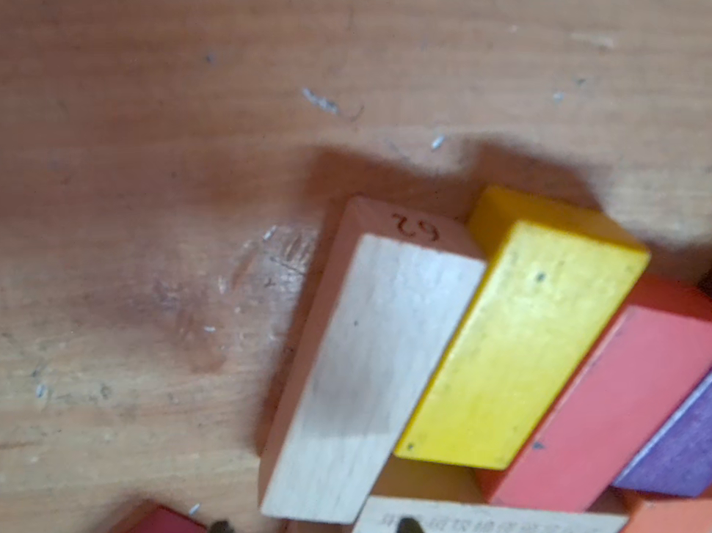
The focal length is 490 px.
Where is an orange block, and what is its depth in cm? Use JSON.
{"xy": [669, 333], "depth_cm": 10.1}
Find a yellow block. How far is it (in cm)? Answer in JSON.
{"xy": [567, 267], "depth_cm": 9.0}
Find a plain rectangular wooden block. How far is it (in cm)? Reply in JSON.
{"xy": [405, 264], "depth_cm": 8.7}
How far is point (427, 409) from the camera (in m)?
0.107
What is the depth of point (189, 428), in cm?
12.3
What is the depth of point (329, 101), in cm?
8.5
